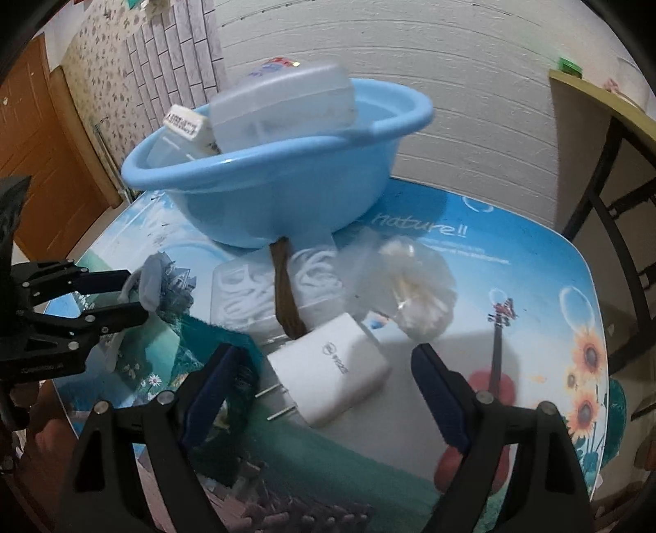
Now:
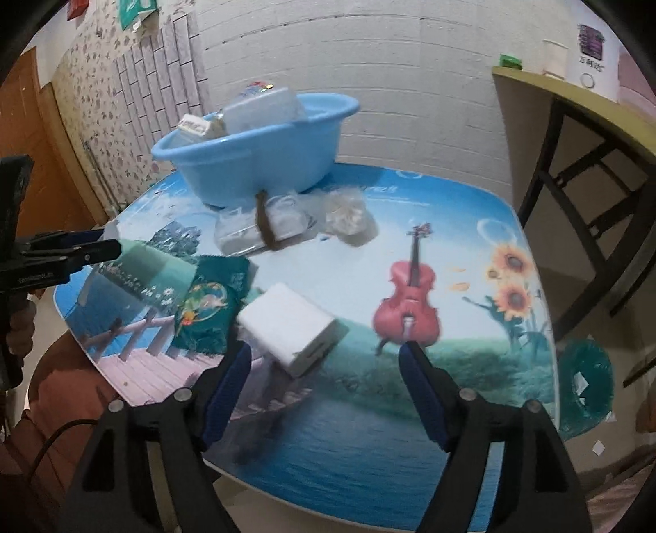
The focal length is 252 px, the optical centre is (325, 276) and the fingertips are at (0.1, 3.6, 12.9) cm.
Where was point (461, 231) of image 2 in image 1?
[544, 308]
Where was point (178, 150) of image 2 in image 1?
[158, 173]
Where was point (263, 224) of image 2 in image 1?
[285, 308]
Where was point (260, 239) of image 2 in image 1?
[282, 331]
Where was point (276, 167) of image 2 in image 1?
[312, 201]
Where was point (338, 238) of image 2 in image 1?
[397, 325]
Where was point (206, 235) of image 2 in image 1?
[202, 289]
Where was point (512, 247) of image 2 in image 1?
[591, 331]
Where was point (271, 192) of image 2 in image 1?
[298, 240]
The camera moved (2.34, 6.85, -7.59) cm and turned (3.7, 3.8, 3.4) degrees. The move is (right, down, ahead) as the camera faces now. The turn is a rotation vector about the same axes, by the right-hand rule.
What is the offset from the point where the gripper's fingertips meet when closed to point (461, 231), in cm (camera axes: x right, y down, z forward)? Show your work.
Match in image 1: (544, 308)
Lens distortion: too large to triangulate
Depth: about 21.9 cm
Right of the camera: about 13.3 cm
Down from the camera: about -4.4 cm
Offset = (right, down, depth) - fingertips = (13.3, -4.4, 21.9) - (0.1, 3.6, 12.9) = (13.2, -8.0, 9.0) cm
Would closing now pinch that exact spot? no
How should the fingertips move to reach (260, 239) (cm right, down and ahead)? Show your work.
Match in image 1: (282, 331)
Lens distortion: small
Corrected for the turn = (282, 331) rotated by (-3.7, -3.8, -3.4) degrees = (268, 352)
Disparity in y = 352 - 239 = 113 px
Pixels from centre = 352 - 276 = 76 px
Depth = (focal length * move down - pixels from centre * move ahead) / disparity = (252 * 6.85 - 76 * (-7.59)) / 113 = (1726.2 - (-576.84)) / 113 = 2303.04 / 113 = 20.4 cm
Right of the camera: about -5.4 cm
Down from the camera: about -3.1 cm
Offset = (right, down, depth) - fingertips = (-5.4, -3.1, 20.4) - (0.1, 3.6, 12.9) = (-5.5, -6.7, 7.5) cm
Would closing now pinch that exact spot? no
